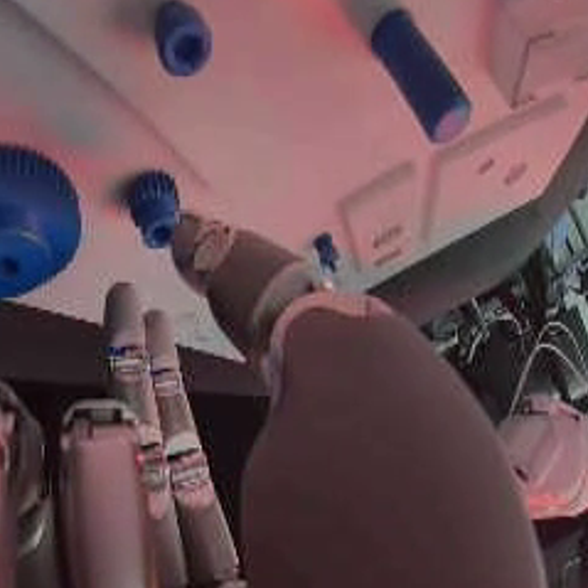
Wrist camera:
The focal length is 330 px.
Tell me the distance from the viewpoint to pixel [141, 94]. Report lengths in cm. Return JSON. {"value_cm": 9.2}
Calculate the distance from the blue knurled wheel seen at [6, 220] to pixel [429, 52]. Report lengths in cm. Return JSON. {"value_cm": 14.2}
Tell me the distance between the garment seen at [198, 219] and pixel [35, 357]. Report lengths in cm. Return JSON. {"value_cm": null}
